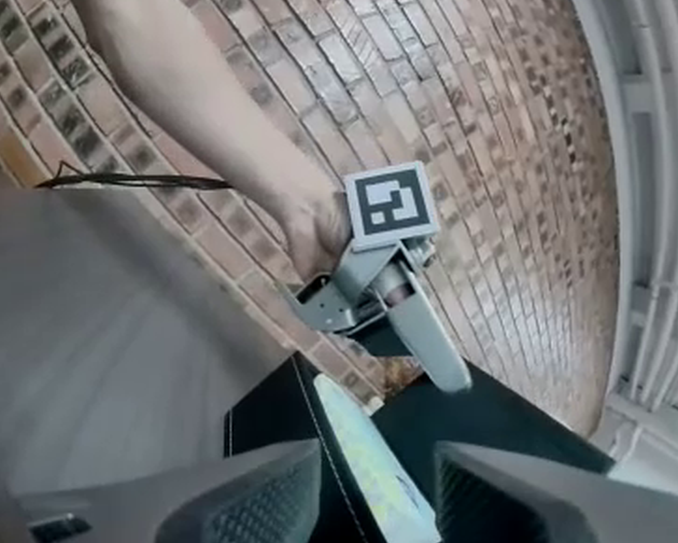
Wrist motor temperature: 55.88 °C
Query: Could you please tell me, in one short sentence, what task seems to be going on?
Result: Someone seems to be using grippers to handle something at a black box.
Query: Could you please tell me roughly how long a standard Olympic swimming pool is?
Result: A standard Olympic swimming pool is 50 metres long.
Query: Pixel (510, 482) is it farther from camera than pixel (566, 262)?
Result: No
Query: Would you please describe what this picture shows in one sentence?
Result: A person's bare arm holds a grey gripper-like device with a square printed marker on it over a black, box-like object, with a brick surface behind and the camera's own gripper fingers at the bottom edge.
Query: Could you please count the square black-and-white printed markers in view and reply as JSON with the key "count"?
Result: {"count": 1}
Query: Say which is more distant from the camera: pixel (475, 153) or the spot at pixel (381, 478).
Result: Pixel (475, 153)
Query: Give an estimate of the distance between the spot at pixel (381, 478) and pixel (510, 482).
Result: 82 mm
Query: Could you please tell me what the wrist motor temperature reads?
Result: 55.88 °C
